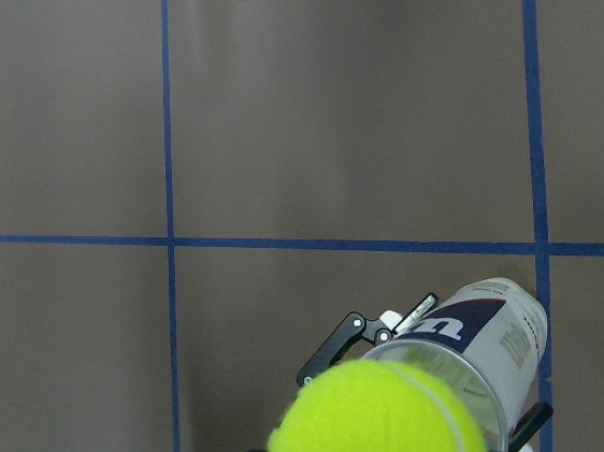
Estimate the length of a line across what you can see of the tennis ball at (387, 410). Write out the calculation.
Physical span ≈ 5.0 cm
Endpoints: (287, 410), (466, 410)
Apparent span = 466 − 287 = 179 px
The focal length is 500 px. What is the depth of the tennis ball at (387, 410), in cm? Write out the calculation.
Depth = focal length × physical span / apparent span = 500 × 5.0 / 179 = 14.0 cm
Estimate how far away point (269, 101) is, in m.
0.51
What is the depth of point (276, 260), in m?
0.51
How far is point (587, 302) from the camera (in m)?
0.37
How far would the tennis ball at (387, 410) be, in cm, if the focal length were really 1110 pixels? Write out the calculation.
Depth = focal length × physical span / apparent span = 1110 × 5.0 / 179 = 31.0 cm
